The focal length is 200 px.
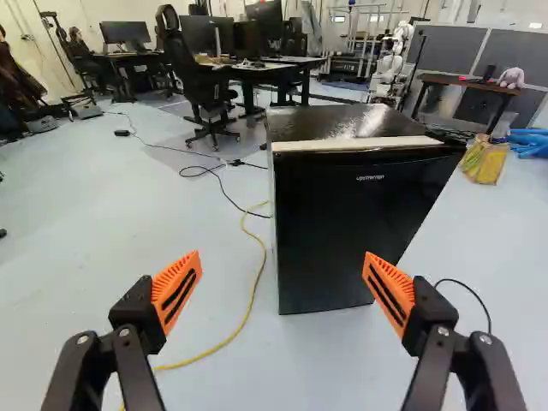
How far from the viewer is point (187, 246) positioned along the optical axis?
1.26 metres

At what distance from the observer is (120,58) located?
3624mm

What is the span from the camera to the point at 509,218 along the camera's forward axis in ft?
4.82

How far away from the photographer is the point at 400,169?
491 millimetres

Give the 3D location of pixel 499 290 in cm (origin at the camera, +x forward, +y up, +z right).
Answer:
(104.7, -39.6, 114.5)

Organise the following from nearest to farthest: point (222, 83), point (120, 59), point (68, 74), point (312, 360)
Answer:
point (312, 360)
point (222, 83)
point (120, 59)
point (68, 74)

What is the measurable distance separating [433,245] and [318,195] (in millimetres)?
1168

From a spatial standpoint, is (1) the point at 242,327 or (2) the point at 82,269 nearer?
(1) the point at 242,327

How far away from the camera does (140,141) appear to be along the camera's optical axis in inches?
99.19

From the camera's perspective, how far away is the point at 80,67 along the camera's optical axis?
13.651ft

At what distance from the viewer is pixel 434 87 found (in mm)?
2845

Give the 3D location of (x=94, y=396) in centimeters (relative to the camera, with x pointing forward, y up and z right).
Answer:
(9.1, -8.5, -8.9)

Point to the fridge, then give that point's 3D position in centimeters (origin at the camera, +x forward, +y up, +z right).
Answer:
(360, 232), at (62.6, -5.2, 23.6)

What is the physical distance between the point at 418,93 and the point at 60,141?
4.88 m

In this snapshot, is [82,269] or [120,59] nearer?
[82,269]

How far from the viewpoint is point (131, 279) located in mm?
1086

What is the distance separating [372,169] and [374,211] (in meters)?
0.14

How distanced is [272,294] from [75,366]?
3.277 feet
